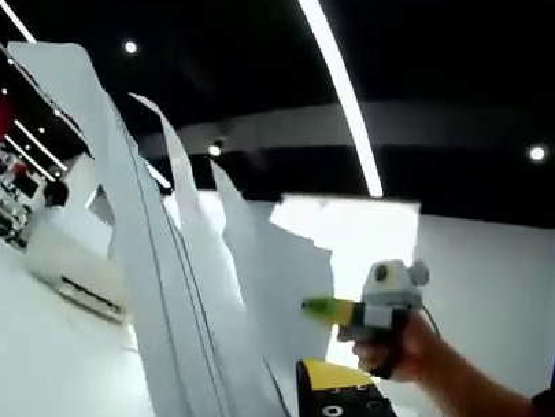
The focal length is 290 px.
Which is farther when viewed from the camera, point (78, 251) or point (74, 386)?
point (78, 251)

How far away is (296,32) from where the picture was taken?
78.34 inches

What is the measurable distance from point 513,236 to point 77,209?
3.287m

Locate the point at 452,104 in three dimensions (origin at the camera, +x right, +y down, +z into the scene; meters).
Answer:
(1.407, -0.849, 1.914)

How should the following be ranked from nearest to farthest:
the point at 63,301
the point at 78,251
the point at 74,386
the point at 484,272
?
1. the point at 74,386
2. the point at 63,301
3. the point at 78,251
4. the point at 484,272

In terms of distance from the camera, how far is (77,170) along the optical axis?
4.384 m

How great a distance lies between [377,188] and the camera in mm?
2613

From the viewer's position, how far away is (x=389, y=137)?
246.7 centimetres

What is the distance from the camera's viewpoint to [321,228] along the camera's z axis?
314.8 cm

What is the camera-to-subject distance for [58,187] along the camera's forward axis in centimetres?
169.6

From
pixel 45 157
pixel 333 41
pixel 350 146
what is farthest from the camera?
pixel 45 157

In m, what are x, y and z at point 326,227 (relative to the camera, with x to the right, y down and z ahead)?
(0.538, 0.199, 3.125)

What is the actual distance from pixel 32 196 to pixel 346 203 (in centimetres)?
567.2

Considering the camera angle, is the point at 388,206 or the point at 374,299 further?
the point at 388,206

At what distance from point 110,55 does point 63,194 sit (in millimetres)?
1994

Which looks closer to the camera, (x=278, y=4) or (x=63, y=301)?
(x=63, y=301)

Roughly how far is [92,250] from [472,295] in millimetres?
2688

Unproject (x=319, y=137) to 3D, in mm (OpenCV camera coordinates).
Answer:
(420, -698, 2787)

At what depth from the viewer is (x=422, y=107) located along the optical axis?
6.815 feet

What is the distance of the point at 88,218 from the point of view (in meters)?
0.900

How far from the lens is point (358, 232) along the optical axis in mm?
2927

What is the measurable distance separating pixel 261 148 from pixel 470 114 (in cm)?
228.8

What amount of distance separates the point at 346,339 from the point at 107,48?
3.679 metres
